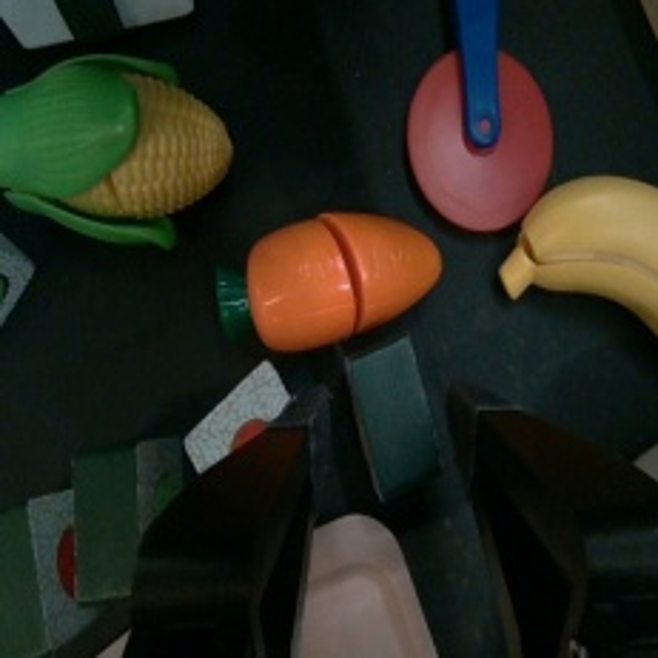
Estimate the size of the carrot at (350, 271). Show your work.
Physical size ≈ 6.8 cm
Edges: (250, 305), (434, 243)
Size in the image = √((434 - 250)² + (305 - 243)²) = 194 px
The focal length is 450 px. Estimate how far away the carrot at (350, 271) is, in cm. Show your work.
Depth = focal length · physical size / size in the image = 450 · 6.8 / 194 = 15.8 cm
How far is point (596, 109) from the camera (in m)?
0.19
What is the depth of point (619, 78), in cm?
19.5
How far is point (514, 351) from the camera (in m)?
0.18
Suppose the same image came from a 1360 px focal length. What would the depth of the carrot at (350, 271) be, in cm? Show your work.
Depth = focal length · physical size / size in the image = 1360 · 6.8 / 194 = 47.7 cm
